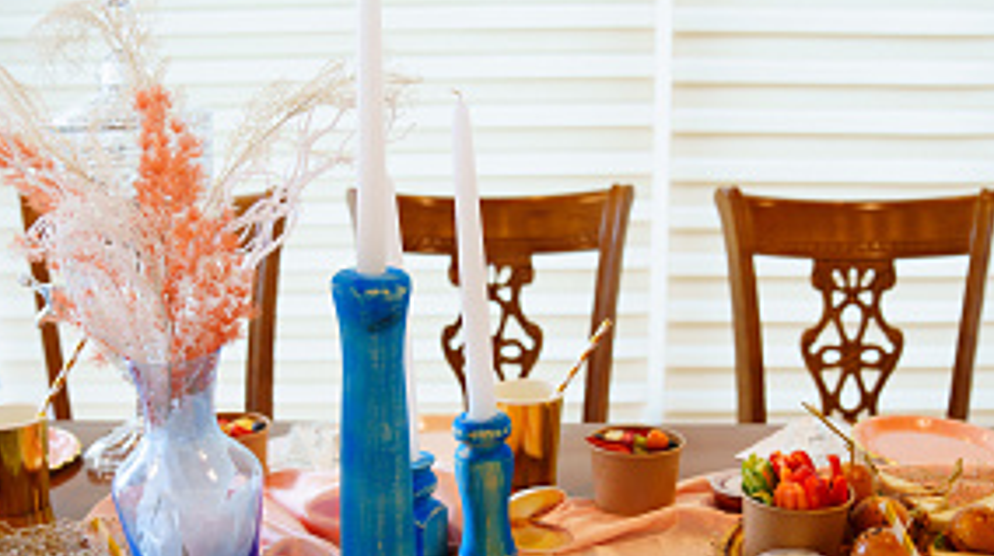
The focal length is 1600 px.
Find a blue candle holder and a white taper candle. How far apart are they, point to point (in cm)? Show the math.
Blue candle holder: at (376, 449), depth ≈ 107.7 cm
White taper candle: at (470, 271), depth ≈ 113.2 cm
Gap across the image ≈ 14.0 cm
Depth gap = 113.2 − 107.7 = 5.5 cm
Total distance = √(gap across the image² + depth gap²) = √(14.0² + 5.5²) = 15.0 cm
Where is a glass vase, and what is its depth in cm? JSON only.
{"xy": [187, 480], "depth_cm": 115.5}
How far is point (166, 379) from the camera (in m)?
1.127
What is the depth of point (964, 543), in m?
1.132
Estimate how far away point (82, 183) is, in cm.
107.7
